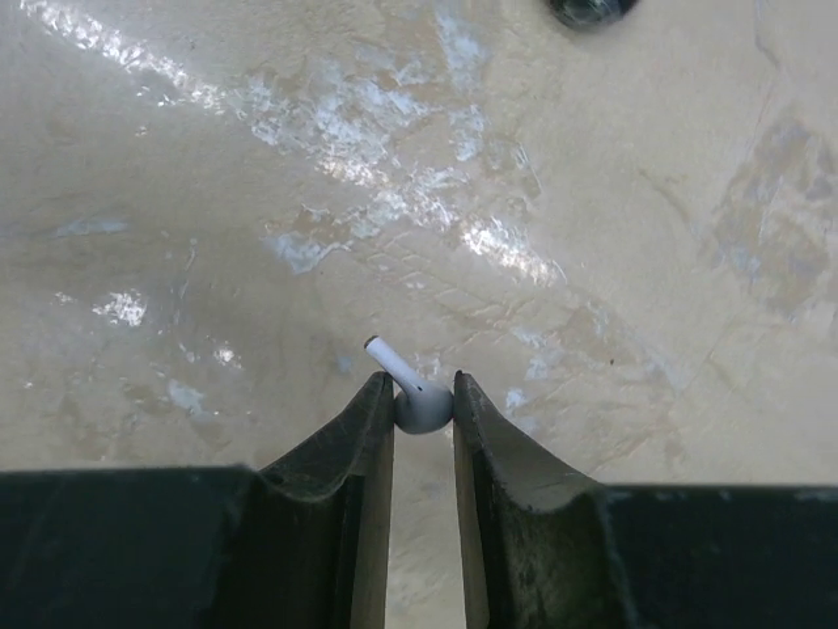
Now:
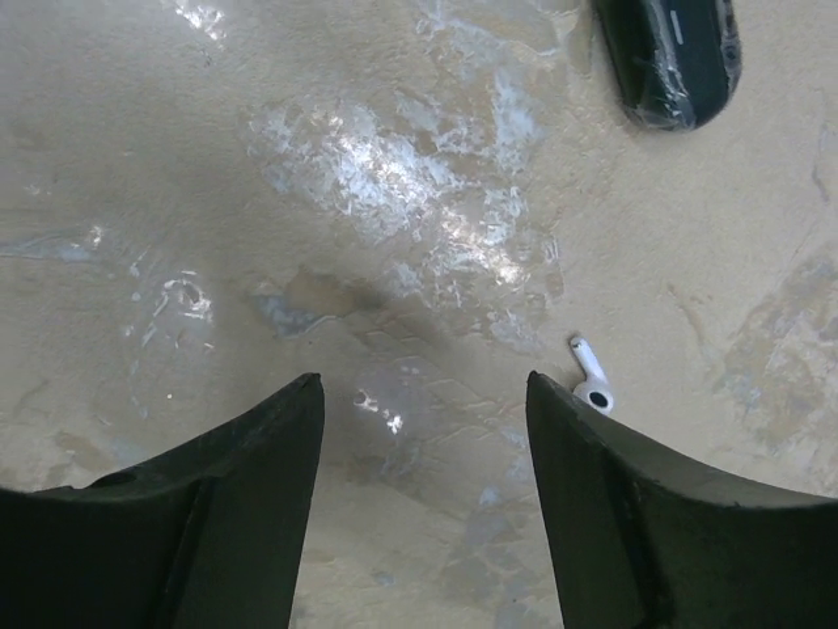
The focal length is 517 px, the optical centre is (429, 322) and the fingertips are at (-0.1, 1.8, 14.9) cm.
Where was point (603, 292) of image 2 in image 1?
[579, 187]
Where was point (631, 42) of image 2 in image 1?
out of view
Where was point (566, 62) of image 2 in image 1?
out of view
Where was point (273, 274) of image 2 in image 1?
[278, 217]
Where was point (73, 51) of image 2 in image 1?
[88, 57]
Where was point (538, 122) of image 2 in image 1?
[482, 44]
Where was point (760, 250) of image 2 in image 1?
[722, 124]
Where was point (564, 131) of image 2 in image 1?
[508, 47]
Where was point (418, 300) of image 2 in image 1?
[409, 220]
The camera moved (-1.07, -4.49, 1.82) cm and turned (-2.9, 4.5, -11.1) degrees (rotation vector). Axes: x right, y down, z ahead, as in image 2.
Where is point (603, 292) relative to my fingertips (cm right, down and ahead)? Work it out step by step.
Match in image 1: (579, 187)
Lens distortion: small
With the camera's turn undone = (579, 187) rotated by (2.9, -4.5, 11.1) degrees = (563, 189)
Shift in y = 189 - 292 = -103 px
Pixels from centre = 189 - 322 = -133 px
Depth = (focal length × move down - pixels from centre × move ahead) / shift = (517 × (-4.49) - (-133) × 1.82) / (-103) = (-2321.33 - (-242.06)) / (-103) = -2079.27 / (-103) = 20.2 cm
Right of the camera = (x - centre x) × depth / focal length = (603 - 429) × 20.2 / 517 = 6.8 cm
Down from the camera = (y - centre y) × depth / focal length = (292 - 322) × 20.2 / 517 = -1.2 cm
Offset = (right, down, depth) - fingertips = (6.8, -1.2, 20.2) - (-0.1, 1.8, 14.9) = (6.9, -3.0, 5.3) cm
Between the fingers? no
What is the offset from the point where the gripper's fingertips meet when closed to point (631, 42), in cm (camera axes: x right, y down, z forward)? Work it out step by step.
Match in image 1: out of view, so can't triangulate
Estimated depth ≈ 16.1 cm
Right of the camera = (x - centre x) × depth / focal length = (631 - 429) × 16.1 / 517 = 6.3 cm
Down from the camera = (y - centre y) × depth / focal length = (42 - 322) × 16.1 / 517 = -8.7 cm
Offset = (right, down, depth) - fingertips = (6.3, -8.7, 16.1) - (-0.1, 1.8, 14.9) = (6.4, -10.5, 1.2) cm
Between the fingers? no
